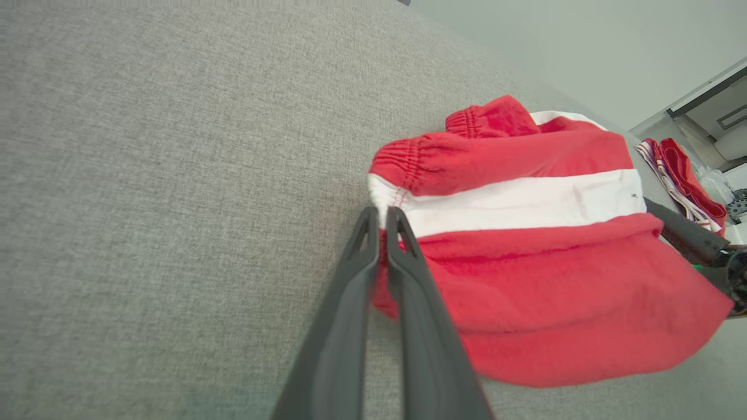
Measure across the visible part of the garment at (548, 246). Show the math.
Real span ≈ 19.6 cm
Endpoints: (465, 109), (627, 374)
Apparent span = √((627 - 465)² + (374 - 109)²) = 311 px
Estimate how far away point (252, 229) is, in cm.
12.8
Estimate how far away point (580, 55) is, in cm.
73.5
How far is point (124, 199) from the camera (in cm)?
11.1
